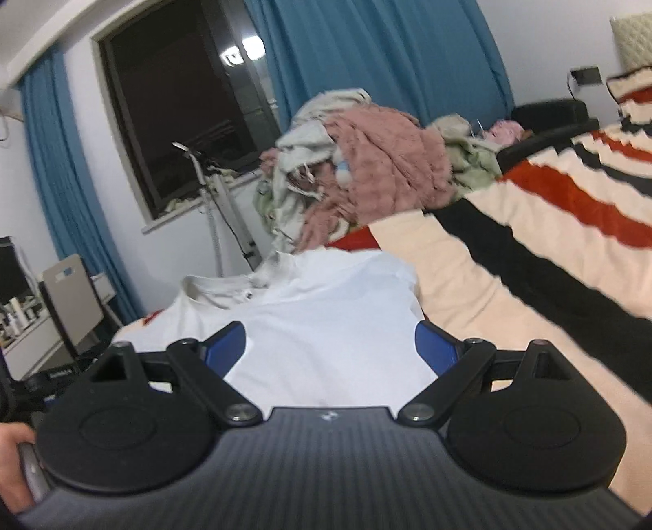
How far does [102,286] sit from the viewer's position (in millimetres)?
1451

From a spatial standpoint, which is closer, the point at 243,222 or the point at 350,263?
the point at 350,263

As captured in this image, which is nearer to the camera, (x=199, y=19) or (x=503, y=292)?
(x=503, y=292)

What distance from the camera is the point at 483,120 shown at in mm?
1576

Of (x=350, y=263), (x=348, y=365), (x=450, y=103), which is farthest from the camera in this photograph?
(x=450, y=103)

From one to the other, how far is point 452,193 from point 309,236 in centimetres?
58.2

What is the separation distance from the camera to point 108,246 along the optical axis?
1576mm

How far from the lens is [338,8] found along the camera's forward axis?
129.2 cm

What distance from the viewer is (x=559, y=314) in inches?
9.73

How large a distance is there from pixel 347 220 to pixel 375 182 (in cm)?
21.5

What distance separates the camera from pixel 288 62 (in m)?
1.377

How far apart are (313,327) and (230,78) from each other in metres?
1.758

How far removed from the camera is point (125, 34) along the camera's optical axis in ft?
4.148

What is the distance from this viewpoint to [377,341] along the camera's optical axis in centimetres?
28.3

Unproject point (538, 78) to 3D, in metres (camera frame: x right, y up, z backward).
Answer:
(1.192, 1.010, -1.214)

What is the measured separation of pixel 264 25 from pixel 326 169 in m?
0.992

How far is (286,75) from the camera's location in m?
1.387

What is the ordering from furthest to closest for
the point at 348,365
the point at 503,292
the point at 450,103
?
the point at 450,103 → the point at 503,292 → the point at 348,365

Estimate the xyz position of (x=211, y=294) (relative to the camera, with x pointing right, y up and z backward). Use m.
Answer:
(-0.213, -0.072, -0.505)

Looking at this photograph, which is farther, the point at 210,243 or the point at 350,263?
the point at 210,243

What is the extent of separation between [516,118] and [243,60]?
65.79 inches

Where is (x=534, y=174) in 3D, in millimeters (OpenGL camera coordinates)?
(402, 159, -487)

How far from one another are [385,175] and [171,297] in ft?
5.074
